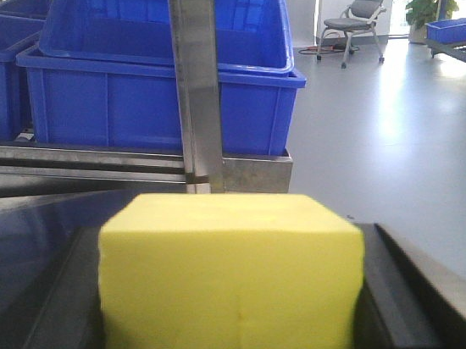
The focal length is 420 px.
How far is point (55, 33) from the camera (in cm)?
70.8
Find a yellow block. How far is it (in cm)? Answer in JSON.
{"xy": [209, 275], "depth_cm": 8.1}
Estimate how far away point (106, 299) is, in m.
0.083
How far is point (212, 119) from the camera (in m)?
0.632
